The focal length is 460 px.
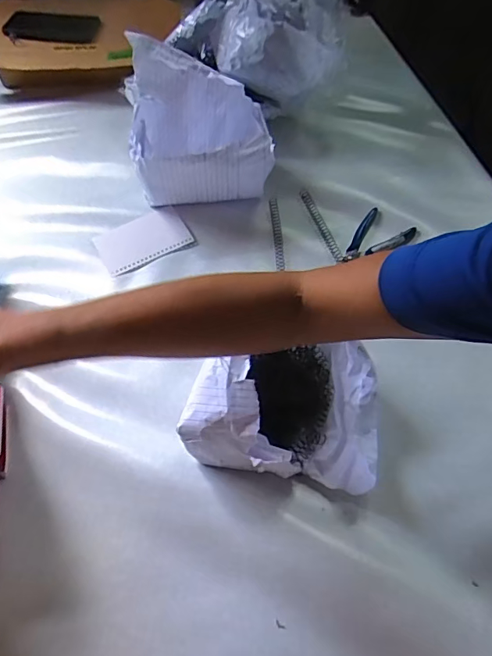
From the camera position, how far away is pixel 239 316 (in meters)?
0.340

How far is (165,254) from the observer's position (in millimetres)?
668

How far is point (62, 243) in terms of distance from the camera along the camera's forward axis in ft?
2.315

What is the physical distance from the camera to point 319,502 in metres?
0.474

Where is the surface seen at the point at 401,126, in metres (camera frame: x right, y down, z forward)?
(0.284, -0.367, 0.845)

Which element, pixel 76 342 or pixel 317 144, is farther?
pixel 317 144

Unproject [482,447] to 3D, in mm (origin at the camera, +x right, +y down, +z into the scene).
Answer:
(260, 132, 511)

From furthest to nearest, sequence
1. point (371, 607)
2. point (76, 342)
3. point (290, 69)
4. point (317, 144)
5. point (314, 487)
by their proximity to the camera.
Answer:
point (317, 144), point (290, 69), point (314, 487), point (371, 607), point (76, 342)

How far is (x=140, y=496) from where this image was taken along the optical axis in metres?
0.476

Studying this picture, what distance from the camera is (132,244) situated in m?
0.694

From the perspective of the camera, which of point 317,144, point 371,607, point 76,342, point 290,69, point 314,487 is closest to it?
point 76,342

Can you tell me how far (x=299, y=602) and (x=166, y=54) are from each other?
0.677 m

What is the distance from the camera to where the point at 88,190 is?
0.719 metres

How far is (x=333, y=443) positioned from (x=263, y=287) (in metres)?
0.231

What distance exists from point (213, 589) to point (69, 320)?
296mm

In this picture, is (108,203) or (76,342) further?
(108,203)

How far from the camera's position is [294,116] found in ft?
2.654

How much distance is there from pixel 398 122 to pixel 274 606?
0.805 m

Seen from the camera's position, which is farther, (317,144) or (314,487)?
(317,144)

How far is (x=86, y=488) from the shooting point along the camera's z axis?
1.599 feet

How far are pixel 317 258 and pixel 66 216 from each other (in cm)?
39.2

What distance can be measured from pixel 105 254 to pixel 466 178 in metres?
0.593

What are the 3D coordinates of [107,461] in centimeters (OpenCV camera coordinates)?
(-14.9, 14.4, 49.7)
